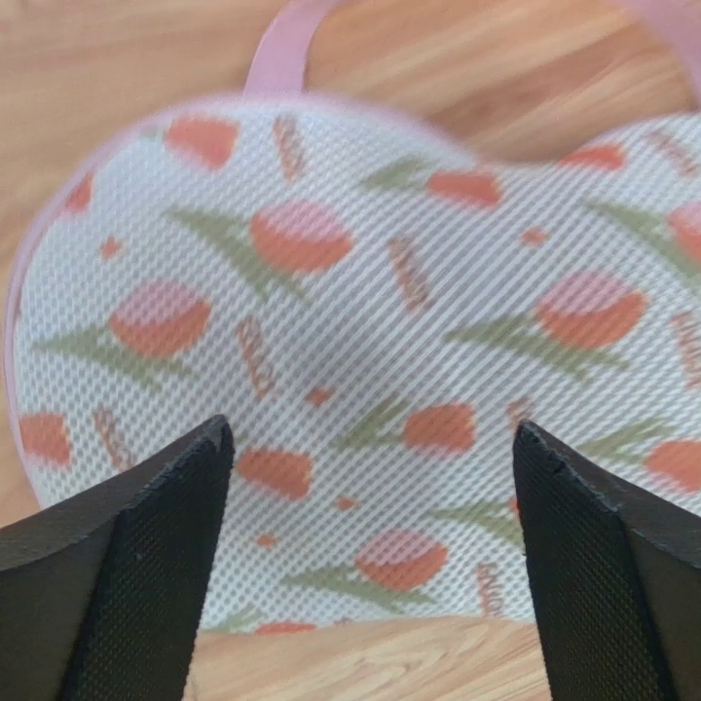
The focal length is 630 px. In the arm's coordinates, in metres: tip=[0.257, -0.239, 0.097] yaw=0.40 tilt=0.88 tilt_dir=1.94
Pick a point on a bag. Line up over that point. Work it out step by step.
Bag: at (502, 263)
Going straight down, the gripper lands at: (367, 421)
Offset right in the image ~ 0.040 m
Offset up in the image ~ 0.047 m
Image right, in the arm's axes = (cos(yaw), sin(yaw)) = (cos(0.40), sin(0.40)) = (0.921, 0.389)
Image up, in the arm's axes = (-sin(yaw), cos(yaw)) = (-0.389, 0.921)
Move = offset right * image right + offset up * image up = 0.040 * (0.921, 0.389) + 0.047 * (-0.389, 0.921) = (0.019, 0.059) m
Target = tip + move = (0.257, -0.239) + (0.019, 0.059) = (0.276, -0.180) m
Distance to move = sqrt(0.019**2 + 0.059**2) = 0.062 m
Already lined up (within 0.02 m)? 0.062 >= 0.02, so no
